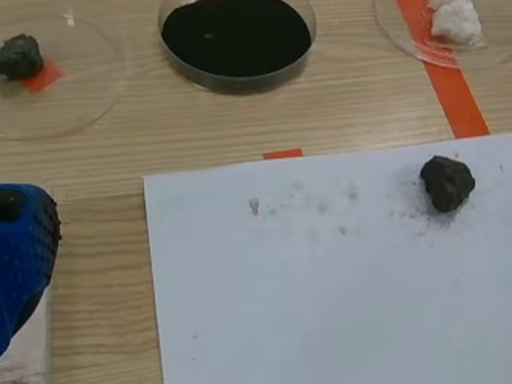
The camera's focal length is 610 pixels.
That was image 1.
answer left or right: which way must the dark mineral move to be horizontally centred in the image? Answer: left
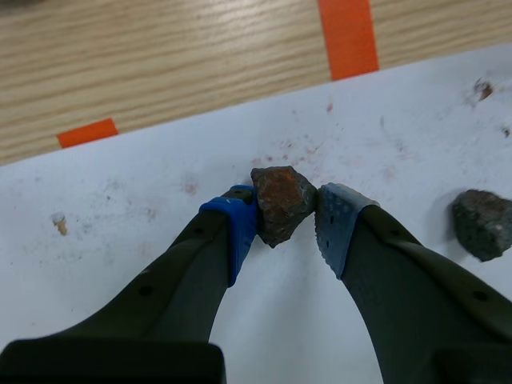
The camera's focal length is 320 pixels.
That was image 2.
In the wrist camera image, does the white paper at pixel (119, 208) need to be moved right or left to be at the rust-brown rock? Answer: right
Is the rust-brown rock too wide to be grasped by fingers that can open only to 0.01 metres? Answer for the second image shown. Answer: yes
